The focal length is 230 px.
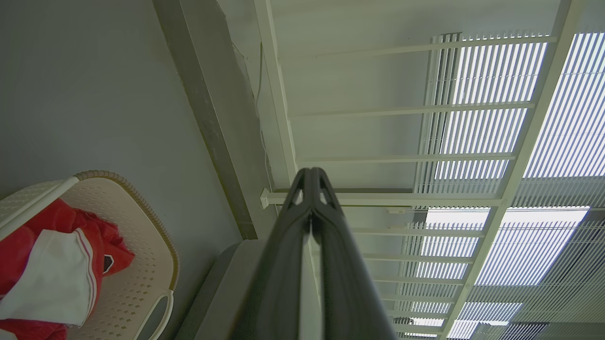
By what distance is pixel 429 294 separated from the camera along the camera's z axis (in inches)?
46.58

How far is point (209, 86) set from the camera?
65.0 centimetres

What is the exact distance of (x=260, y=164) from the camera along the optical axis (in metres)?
1.013

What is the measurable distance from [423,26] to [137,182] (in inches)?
37.20

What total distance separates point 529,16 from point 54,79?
3.909ft

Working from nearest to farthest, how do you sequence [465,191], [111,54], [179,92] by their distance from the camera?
[111,54]
[179,92]
[465,191]

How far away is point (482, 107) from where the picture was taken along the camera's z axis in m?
0.737

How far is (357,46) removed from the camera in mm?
847

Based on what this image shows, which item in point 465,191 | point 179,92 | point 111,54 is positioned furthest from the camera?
point 465,191

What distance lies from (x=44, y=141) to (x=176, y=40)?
1.249 ft

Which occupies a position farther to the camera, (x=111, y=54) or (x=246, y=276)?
(x=246, y=276)

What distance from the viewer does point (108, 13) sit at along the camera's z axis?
0.436 metres

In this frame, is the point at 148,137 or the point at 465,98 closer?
the point at 148,137

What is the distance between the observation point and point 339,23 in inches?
30.06

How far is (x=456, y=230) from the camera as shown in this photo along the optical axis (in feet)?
3.207

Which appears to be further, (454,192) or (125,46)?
(454,192)

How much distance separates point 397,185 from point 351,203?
24.2 centimetres

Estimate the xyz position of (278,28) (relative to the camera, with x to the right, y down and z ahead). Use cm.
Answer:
(-8.0, -46.5, 79.5)

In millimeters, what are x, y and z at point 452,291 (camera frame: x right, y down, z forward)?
(778, 665, 1147)

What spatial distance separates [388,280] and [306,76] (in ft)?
3.534

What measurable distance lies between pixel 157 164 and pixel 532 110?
1.096 metres

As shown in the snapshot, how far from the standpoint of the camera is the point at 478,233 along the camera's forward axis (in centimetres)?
94.1

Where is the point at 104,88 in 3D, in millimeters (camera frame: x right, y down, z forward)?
(-379, -143, 431)
